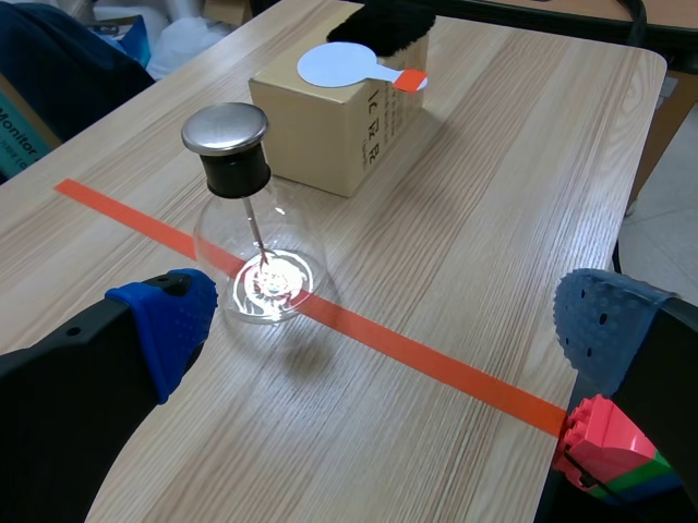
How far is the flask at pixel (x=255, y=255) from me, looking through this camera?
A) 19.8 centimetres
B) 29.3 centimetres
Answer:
B)
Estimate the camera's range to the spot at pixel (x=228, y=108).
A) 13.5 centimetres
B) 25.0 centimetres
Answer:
B)
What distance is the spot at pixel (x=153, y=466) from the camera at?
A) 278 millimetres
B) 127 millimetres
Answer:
A)
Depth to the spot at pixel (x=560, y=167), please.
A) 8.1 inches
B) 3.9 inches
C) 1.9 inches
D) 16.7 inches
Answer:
D)
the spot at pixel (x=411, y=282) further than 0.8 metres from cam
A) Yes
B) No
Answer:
B)
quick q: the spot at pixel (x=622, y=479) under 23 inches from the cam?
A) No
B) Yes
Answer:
B)
